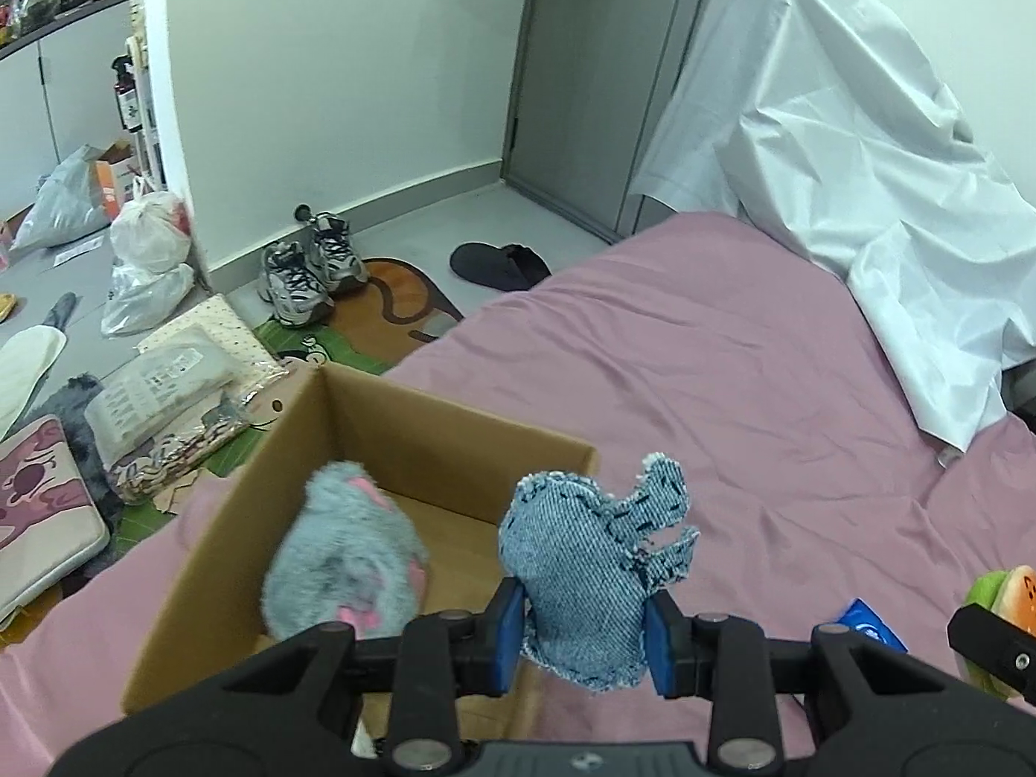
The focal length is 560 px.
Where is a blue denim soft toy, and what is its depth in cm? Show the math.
Position in the image: (585, 563)
Edges: (588, 478), (622, 686)
Span in the image = √((622 − 588)² + (686 − 478)²) = 211 px
Real span ≈ 5.6 cm
Depth = focal length × real span / span in the image = 560 × 5.6 / 211 = 14.9 cm
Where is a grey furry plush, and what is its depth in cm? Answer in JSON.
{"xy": [350, 560], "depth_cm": 23.1}
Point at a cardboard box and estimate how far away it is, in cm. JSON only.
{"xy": [452, 465], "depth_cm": 29.4}
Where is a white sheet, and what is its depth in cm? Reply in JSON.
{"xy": [808, 119], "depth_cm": 57.2}
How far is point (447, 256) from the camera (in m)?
1.262
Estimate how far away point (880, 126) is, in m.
0.622
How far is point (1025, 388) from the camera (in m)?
0.638
